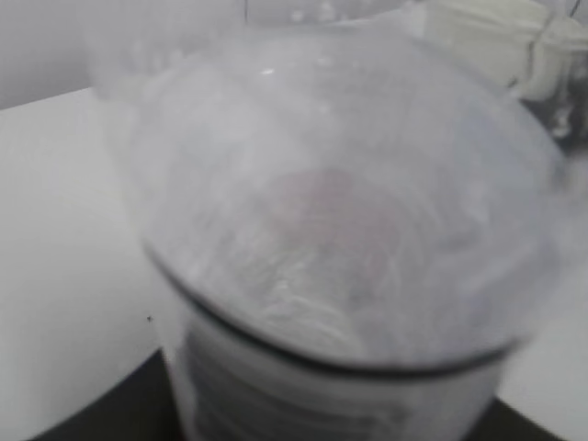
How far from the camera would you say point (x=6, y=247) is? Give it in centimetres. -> 18.7 cm.
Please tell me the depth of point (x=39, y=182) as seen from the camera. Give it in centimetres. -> 22.4 cm.
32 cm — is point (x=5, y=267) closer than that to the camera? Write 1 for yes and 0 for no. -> 1
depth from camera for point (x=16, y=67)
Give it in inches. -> 12.0 in.
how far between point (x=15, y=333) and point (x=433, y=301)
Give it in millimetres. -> 182 mm.
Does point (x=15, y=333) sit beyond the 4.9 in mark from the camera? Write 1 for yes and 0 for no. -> 1
